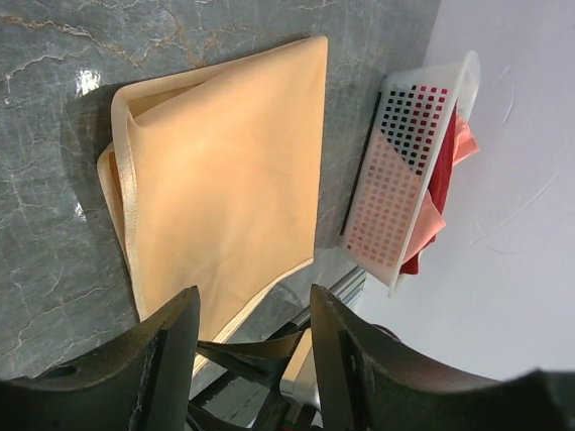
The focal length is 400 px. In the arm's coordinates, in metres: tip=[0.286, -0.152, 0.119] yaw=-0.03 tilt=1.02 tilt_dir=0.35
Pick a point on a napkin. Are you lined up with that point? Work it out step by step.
Napkin: at (222, 172)
Spot straight below the gripper: (70, 215)
Offset right in the image ≈ 0.122 m
Offset up in the image ≈ -0.017 m (as if seen from straight overhead; perspective puts the point's pixel above the landing spot)
Image right, in the arm's axes = (cos(yaw), sin(yaw)) = (cos(-0.03), sin(-0.03)) = (1.000, -0.030)
Image up, in the arm's axes = (-sin(yaw), cos(yaw)) = (0.030, 1.000)
Move = offset right × image right + offset up × image up = 0.122 × (1.000, -0.030) + (-0.017) × (0.030, 1.000) = (0.121, -0.021) m
Target = tip + move = (0.286, -0.152) + (0.121, -0.021) = (0.407, -0.173) m
Length of the move = √(0.121² + (-0.021)²) = 0.123 m
Lined up (within 0.02 m)? 0.123 ≥ 0.02, so no
